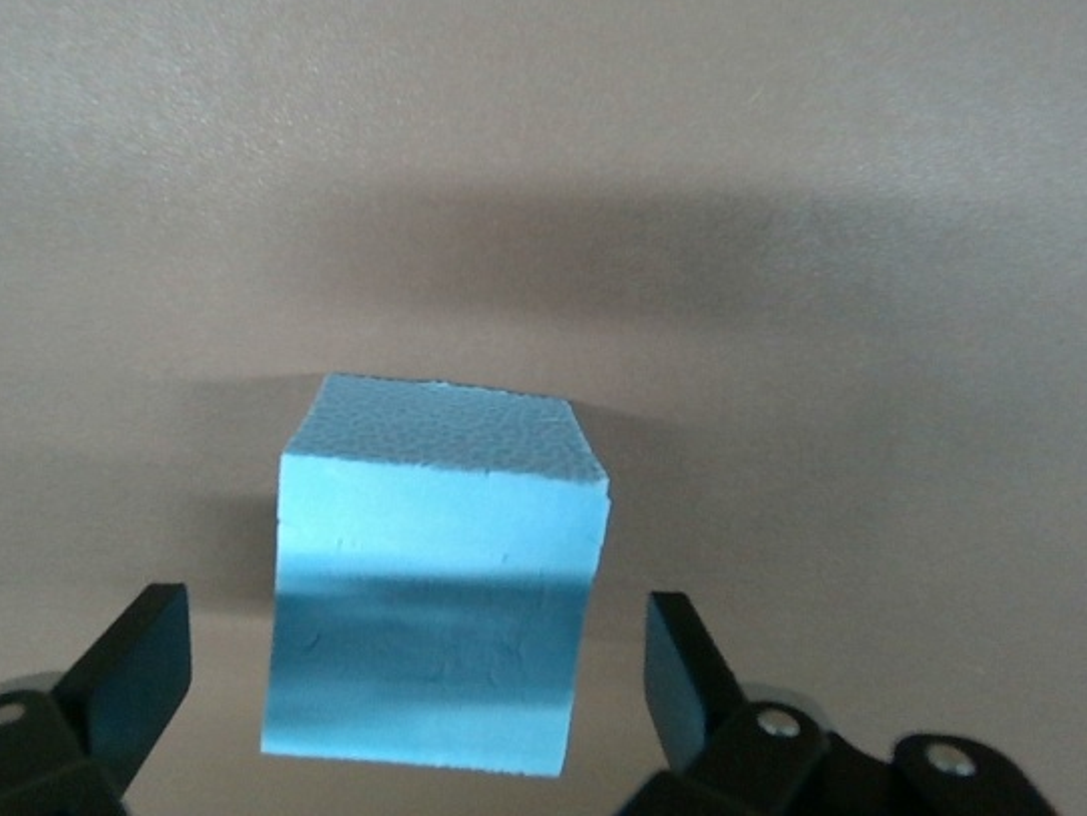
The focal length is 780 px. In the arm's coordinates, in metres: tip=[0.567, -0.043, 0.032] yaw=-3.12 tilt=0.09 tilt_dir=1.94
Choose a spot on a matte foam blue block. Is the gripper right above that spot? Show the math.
Matte foam blue block: pixel (432, 584)
Where the gripper would land: (418, 637)
Offset right in the image ≈ 0.005 m
Offset up in the image ≈ 0.024 m
Image right, in the arm's axes = (cos(yaw), sin(yaw)) = (cos(-3.12), sin(-3.12)) = (-1.000, -0.022)
Image up, in the arm's axes = (-sin(yaw), cos(yaw)) = (0.022, -1.000)
Move = offset right × image right + offset up × image up = 0.005 × (-1.000, -0.022) + 0.024 × (0.022, -1.000) = (-0.004, -0.024) m
Goal = tip + move = (0.567, -0.043) + (-0.004, -0.024) = (0.563, -0.067) m
Length of the move = √((-0.004)² + (-0.024)²) = 0.024 m
Lined up (within 0.02 m)? 0.024 ≥ 0.02, so no
